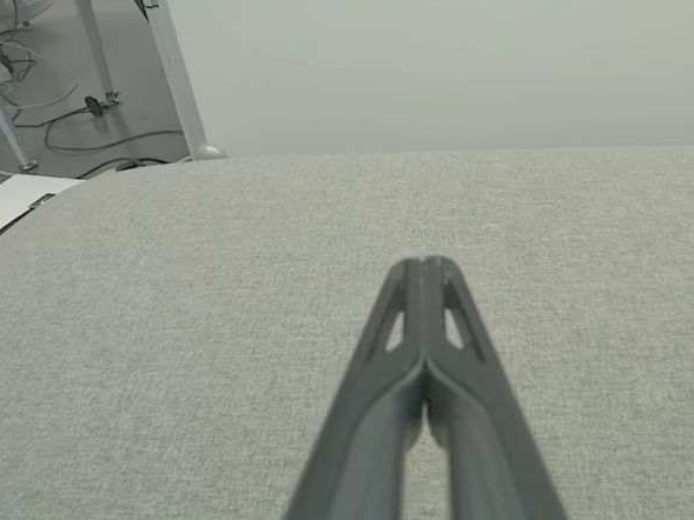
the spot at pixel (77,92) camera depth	172.3 centimeters
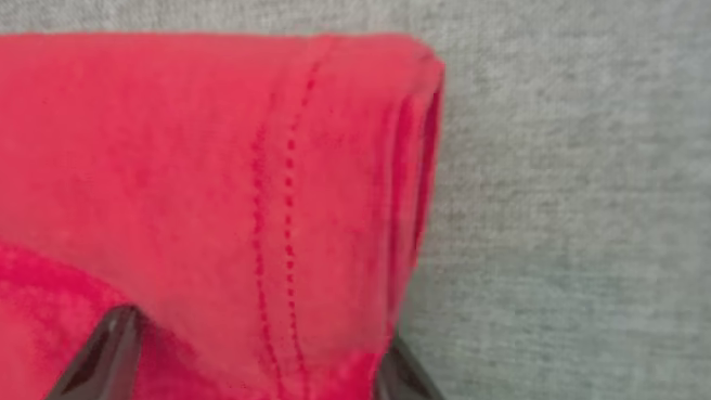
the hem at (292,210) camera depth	8.4 centimeters
